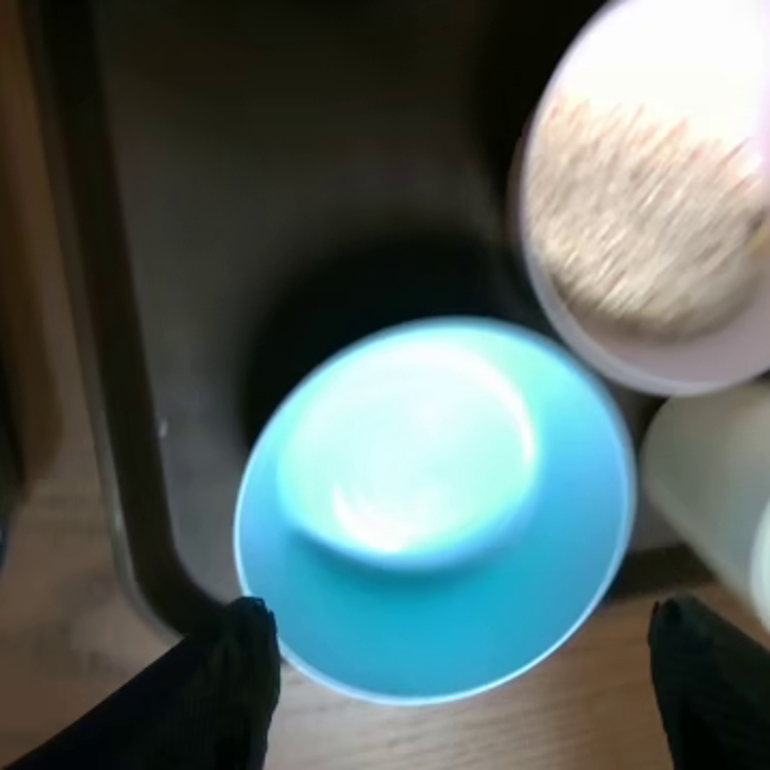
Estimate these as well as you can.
In an upside-down mirrored copy of this picture, flipped only top to bottom, which half holds the white cup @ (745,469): left or right?
Answer: right
Is a right pan the correct fix for the white cup being off-centre?
Answer: yes
